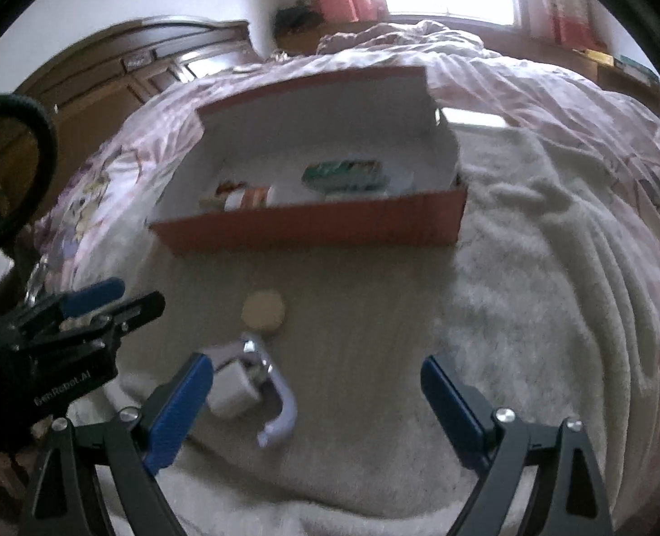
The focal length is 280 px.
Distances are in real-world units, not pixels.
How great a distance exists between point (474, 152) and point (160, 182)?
1.421ft

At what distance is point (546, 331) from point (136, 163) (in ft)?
2.317

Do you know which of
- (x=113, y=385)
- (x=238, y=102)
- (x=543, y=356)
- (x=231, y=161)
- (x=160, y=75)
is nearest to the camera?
(x=543, y=356)

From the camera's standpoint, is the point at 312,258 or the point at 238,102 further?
the point at 238,102

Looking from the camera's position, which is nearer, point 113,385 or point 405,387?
point 405,387

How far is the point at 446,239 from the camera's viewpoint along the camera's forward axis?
193 mm

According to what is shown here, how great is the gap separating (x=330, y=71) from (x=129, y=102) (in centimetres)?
104.1

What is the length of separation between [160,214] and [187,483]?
245 mm

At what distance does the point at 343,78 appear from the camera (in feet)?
0.781

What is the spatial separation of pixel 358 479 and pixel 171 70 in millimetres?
1515

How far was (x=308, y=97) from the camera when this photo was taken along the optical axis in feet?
0.860

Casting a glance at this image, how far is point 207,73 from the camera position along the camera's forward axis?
110.8 cm

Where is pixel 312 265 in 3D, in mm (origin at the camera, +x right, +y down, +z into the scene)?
(-13, -2, 211)

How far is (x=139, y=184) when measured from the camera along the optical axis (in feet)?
1.394

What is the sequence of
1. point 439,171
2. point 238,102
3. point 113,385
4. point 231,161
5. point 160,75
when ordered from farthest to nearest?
1. point 160,75
2. point 231,161
3. point 238,102
4. point 439,171
5. point 113,385

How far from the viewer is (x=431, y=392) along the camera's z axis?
0.308ft

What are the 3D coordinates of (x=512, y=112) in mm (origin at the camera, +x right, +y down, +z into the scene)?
(285, -243, 311)

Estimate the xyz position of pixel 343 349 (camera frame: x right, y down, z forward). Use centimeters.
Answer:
(0.9, 5.1, 16.9)

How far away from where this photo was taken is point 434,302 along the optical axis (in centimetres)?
17.4

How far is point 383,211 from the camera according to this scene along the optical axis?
0.177 metres

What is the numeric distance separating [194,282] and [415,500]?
23.9cm

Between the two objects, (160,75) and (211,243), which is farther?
(160,75)

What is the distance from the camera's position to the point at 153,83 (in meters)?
0.817
